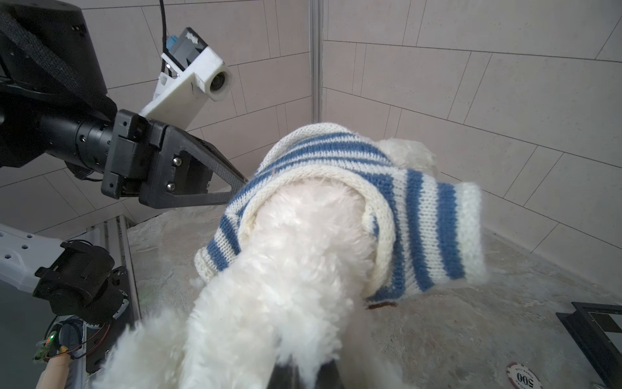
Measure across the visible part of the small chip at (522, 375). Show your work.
Physical size ≈ 4.2 cm
Edge pixels: (506, 375), (536, 375)
Apparent size = 536 - 506 = 30 px
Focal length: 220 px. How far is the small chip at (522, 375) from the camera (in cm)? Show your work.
Depth = focal length * physical size / apparent size = 220 * 4.2 / 30 = 30.8 cm
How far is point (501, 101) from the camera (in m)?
0.441
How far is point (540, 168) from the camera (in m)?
0.434
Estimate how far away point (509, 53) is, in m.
0.410
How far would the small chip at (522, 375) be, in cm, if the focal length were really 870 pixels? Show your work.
Depth = focal length * physical size / apparent size = 870 * 4.2 / 30 = 121.8 cm
